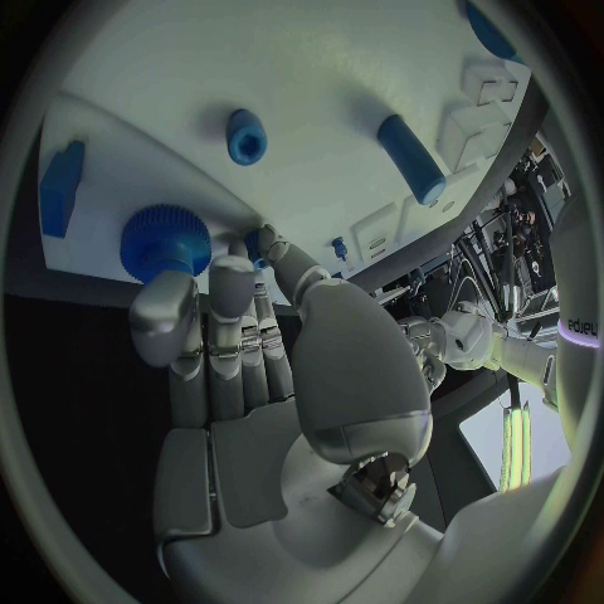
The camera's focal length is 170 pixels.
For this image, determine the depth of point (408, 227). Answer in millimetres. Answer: 192 mm
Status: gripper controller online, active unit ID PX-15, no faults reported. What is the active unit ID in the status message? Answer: PX-15
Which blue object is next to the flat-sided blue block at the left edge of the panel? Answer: The blue toothed wheel is next to the blue block.
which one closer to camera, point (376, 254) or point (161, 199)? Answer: point (161, 199)
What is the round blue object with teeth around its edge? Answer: A gear
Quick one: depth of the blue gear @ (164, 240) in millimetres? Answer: 74 mm
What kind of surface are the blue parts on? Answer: A white board or panel
